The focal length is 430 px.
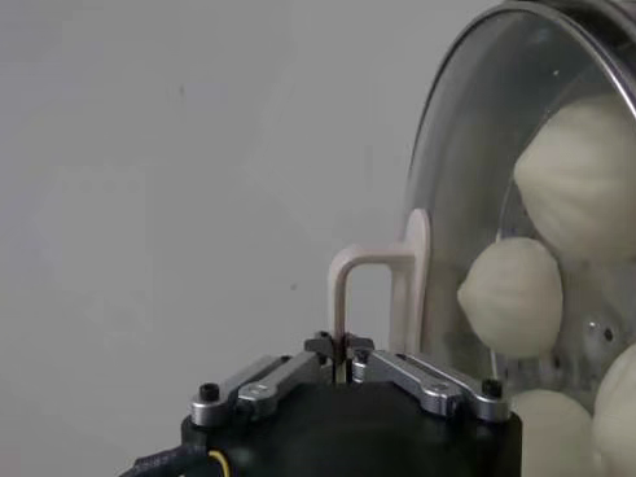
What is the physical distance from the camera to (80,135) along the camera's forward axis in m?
0.494

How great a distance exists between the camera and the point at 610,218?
18.1 cm

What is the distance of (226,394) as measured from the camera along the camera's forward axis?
0.155 m

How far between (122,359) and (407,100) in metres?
0.478

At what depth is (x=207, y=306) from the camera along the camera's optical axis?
0.536 meters

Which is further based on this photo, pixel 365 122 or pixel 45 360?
pixel 45 360

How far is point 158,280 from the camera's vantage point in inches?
20.77

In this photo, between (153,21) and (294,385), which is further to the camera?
(153,21)

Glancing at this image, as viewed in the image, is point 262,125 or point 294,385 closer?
point 294,385

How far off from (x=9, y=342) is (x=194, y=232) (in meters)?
0.280

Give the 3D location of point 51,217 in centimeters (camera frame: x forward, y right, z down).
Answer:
(50.8, -32.2, -2.6)

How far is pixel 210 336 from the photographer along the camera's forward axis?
0.543 metres

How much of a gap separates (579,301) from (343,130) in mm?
328

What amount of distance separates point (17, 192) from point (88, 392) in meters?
0.267

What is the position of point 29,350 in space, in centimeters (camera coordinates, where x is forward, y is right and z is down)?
(53.5, -37.0, 14.3)

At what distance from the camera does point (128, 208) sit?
510 millimetres

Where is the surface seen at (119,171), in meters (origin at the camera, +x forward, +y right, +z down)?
(0.502, -0.235, -0.079)

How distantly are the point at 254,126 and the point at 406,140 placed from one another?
0.179m

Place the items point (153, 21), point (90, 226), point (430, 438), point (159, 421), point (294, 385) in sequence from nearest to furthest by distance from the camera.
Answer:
point (430, 438) → point (294, 385) → point (153, 21) → point (90, 226) → point (159, 421)

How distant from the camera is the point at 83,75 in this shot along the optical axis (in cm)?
48.3

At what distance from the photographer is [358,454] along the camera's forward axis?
0.130 metres

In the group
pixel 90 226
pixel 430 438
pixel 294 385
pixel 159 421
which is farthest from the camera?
pixel 159 421

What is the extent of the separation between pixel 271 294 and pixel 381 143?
0.228 metres
